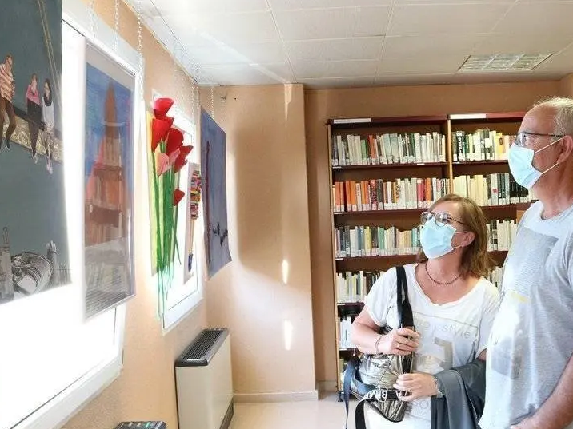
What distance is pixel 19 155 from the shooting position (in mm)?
1177

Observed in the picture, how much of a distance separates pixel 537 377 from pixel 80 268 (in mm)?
1329

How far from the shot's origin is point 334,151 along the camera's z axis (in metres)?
4.31

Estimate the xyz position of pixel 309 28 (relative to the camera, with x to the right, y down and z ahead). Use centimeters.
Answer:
(14, -112, 297)

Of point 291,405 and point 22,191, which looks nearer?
point 22,191

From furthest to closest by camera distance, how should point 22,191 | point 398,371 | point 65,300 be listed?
point 65,300 → point 398,371 → point 22,191

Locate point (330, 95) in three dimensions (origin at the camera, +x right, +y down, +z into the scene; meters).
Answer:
(0.42, -1.11, 4.57)

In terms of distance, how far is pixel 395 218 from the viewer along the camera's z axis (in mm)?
4554

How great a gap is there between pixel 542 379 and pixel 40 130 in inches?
55.7

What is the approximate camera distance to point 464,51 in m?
3.49

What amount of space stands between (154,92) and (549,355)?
98.8 inches

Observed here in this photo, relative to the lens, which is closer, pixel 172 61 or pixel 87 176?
pixel 87 176

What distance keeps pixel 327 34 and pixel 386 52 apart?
0.61 m

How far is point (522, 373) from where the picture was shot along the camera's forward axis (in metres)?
1.28

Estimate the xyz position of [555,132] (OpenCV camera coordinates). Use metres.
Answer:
(0.74, -0.23, 1.31)

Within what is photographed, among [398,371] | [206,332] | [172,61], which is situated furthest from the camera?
[206,332]

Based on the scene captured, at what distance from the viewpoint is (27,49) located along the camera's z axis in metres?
1.21

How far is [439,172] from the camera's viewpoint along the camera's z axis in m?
4.47

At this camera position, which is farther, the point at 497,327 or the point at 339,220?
the point at 339,220

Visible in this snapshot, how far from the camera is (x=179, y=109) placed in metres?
3.57

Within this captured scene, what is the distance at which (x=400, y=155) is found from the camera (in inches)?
168

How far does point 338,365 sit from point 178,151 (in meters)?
2.65

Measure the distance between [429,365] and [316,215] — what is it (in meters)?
3.14
